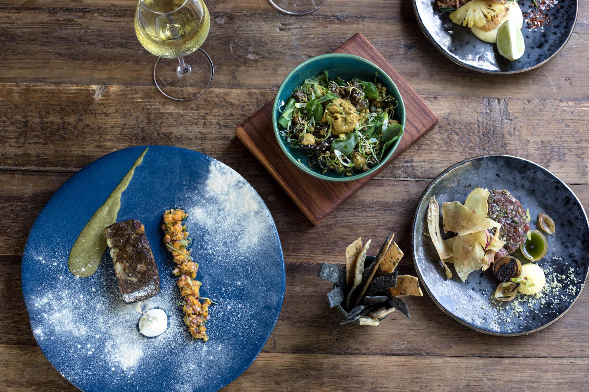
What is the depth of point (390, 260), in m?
1.027
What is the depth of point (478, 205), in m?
1.094
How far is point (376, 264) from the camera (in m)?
1.038
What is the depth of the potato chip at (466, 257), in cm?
108.8
